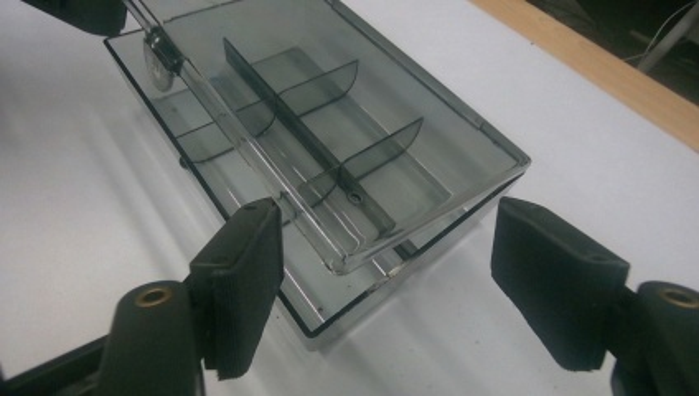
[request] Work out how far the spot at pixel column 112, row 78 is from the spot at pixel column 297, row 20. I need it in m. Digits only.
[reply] 0.125
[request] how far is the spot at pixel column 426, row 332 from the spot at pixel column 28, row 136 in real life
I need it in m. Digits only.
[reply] 0.234
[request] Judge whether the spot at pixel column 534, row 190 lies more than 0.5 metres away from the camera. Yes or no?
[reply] no
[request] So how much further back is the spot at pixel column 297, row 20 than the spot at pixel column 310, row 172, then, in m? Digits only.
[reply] 0.043
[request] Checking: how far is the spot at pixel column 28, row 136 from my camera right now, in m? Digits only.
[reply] 0.196
